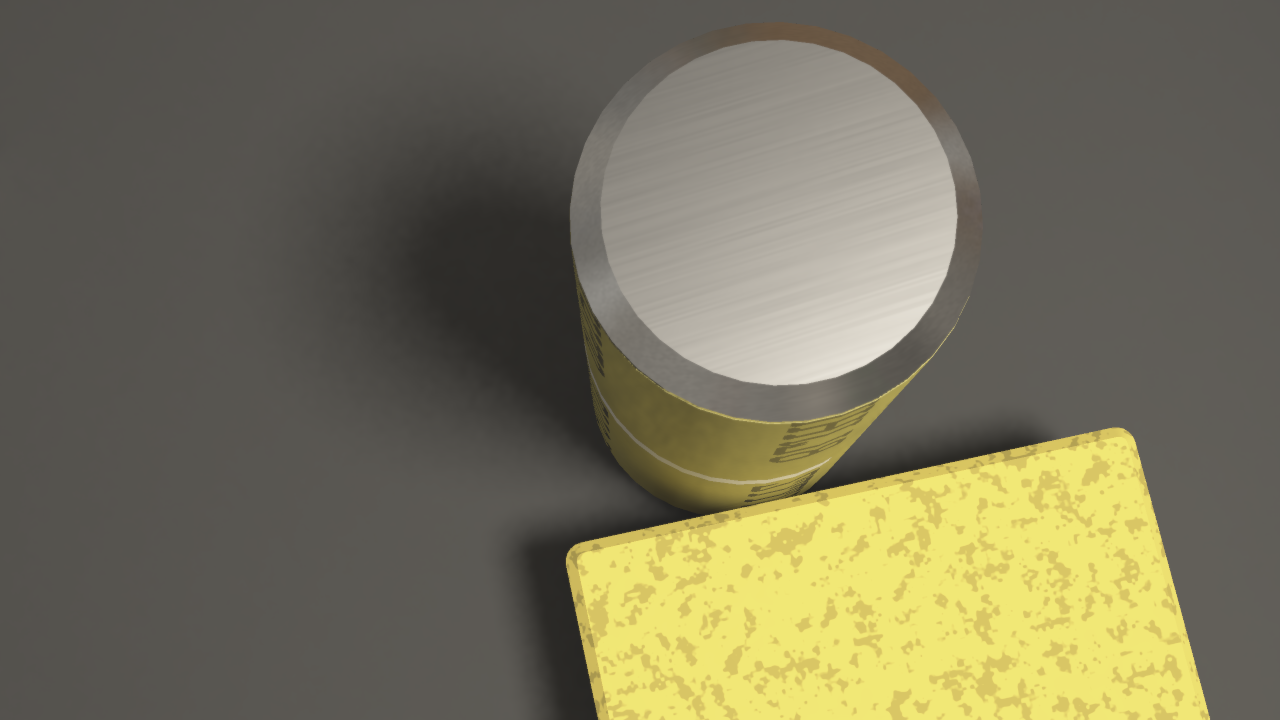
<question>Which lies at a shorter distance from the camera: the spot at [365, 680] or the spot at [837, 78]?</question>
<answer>spot at [837, 78]</answer>
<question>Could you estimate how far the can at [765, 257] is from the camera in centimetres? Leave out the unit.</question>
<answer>22.0</answer>
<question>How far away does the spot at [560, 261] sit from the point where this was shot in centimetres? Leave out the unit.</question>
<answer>35.7</answer>
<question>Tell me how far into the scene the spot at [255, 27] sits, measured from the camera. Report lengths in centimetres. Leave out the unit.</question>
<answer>36.6</answer>
